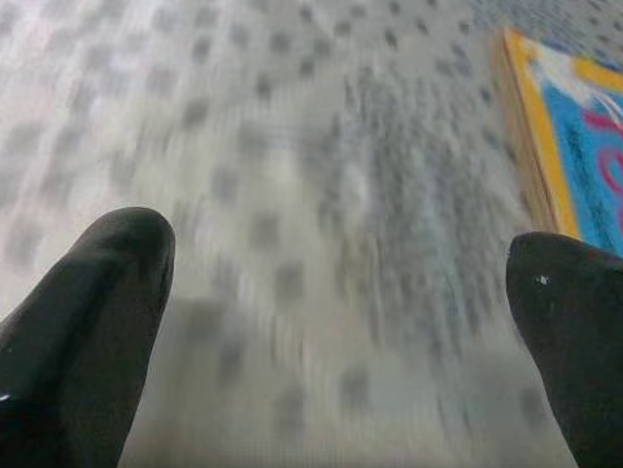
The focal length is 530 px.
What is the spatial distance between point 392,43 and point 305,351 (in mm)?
117

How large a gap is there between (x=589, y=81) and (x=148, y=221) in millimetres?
193

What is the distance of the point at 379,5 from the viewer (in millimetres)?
193

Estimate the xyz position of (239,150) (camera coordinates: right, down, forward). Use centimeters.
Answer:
(-1.9, -2.3, 14.1)

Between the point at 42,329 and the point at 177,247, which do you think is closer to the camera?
the point at 42,329

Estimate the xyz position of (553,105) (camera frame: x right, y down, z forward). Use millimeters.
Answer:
(90, -47, 193)

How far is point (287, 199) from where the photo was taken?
138 millimetres

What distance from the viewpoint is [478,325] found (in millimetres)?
135

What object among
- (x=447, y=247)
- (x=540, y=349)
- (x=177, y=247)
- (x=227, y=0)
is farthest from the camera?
(x=227, y=0)

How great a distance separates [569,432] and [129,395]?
0.069m

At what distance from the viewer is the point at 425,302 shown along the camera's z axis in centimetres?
13.4

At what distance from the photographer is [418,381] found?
0.403ft

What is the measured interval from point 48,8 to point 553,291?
150mm

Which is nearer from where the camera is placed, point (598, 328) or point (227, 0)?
point (598, 328)

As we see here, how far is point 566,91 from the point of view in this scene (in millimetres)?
201

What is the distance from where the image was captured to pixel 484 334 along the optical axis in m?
0.134

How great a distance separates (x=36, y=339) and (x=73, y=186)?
0.071 m

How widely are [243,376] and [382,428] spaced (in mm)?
32

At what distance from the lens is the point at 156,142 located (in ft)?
0.445

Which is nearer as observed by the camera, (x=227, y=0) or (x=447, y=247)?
(x=447, y=247)

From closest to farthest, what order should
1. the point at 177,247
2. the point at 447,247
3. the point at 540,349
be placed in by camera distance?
the point at 540,349 < the point at 177,247 < the point at 447,247

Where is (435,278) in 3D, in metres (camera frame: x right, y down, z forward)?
(0.032, 0.012, 0.138)

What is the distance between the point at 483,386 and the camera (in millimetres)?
126
